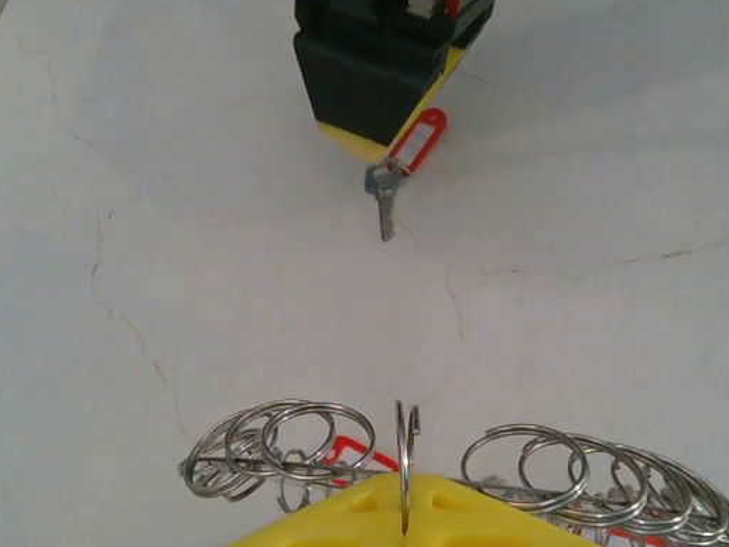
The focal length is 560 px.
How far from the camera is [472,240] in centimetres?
29.8

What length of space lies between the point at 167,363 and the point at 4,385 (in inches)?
4.86

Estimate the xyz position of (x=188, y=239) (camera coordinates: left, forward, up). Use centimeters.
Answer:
(11.3, 36.8, 2.2)

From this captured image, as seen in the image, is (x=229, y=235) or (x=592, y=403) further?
(x=229, y=235)

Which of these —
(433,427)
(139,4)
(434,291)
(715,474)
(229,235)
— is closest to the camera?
(715,474)

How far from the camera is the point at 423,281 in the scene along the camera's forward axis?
29.8 centimetres

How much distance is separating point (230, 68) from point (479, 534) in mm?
417

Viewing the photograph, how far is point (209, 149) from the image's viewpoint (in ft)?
1.302

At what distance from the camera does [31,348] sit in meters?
0.374

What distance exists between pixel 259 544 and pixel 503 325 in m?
0.220

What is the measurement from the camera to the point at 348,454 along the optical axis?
270 mm

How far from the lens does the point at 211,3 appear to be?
0.468 metres

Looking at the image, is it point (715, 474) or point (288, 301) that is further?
point (288, 301)

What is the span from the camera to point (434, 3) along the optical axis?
0.197 m

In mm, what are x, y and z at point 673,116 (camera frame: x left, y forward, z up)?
(-164, 288, 84)

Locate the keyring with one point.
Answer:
(406, 447)

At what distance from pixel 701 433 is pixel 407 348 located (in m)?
0.138

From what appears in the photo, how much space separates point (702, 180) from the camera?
0.269 m
